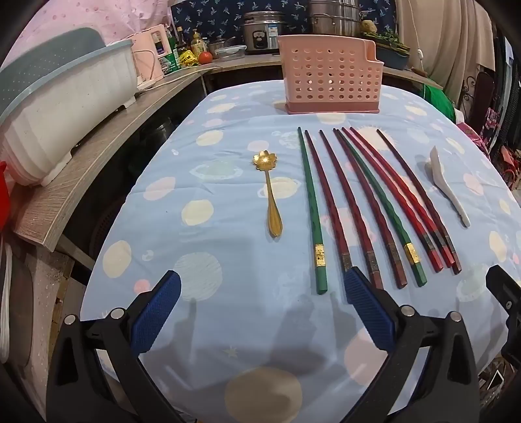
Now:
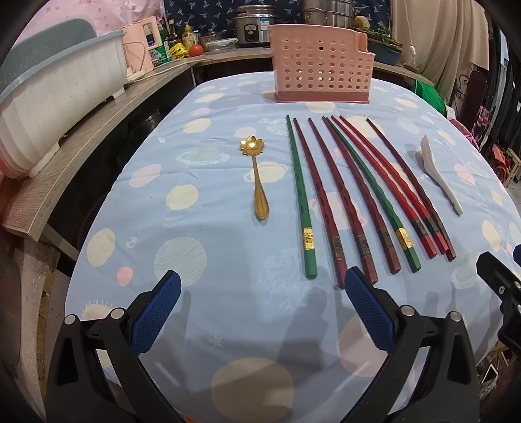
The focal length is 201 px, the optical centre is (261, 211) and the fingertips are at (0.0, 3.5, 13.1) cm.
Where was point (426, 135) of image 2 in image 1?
[435, 146]
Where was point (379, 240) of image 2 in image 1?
[387, 256]
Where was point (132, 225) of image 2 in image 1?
[148, 238]
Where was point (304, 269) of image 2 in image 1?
[315, 284]
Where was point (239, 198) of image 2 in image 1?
[253, 214]
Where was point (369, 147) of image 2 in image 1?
[379, 160]
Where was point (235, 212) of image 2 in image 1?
[249, 228]
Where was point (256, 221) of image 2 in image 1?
[269, 238]
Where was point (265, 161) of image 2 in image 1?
[278, 176]
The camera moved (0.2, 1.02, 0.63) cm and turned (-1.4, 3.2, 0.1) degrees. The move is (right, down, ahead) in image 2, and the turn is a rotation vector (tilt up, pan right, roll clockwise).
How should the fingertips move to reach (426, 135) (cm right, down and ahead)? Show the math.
Match in image 1: (435, 146)
Lens distortion: too large to triangulate
Depth by eye ≈ 18.3 cm
Right of the camera ≈ 21.8 cm
Down from the camera ≈ -9.9 cm
From the fingertips = (right, down, depth) − fingertips = (21.8, -9.9, 18.3) − (0.0, 3.5, 13.1) = (21.8, -13.4, 5.2) cm
Between the fingers? no
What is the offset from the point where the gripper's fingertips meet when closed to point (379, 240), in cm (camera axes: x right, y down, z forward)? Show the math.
Match in image 1: (387, 256)
Lens distortion: too large to triangulate
Depth by eye ≈ 14.2 cm
Right of the camera ≈ 9.6 cm
Down from the camera ≈ 2.4 cm
From the fingertips = (right, down, depth) − fingertips = (9.6, 2.4, 14.2) − (0.0, 3.5, 13.1) = (9.6, -1.1, 1.1) cm
Between the fingers? no
